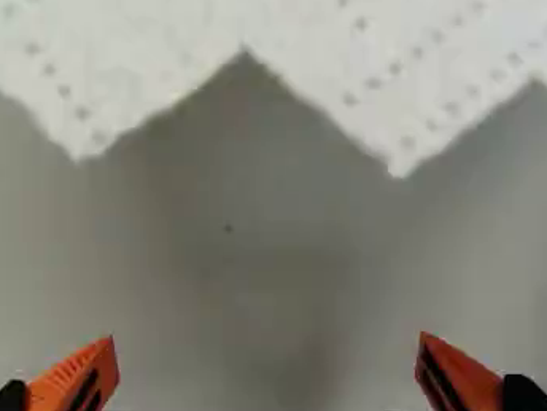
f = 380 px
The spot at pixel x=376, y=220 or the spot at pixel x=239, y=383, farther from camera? The spot at pixel x=239, y=383.
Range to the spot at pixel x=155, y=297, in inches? Around 11.5 in.
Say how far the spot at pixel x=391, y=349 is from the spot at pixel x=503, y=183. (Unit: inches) Around 6.1 in.
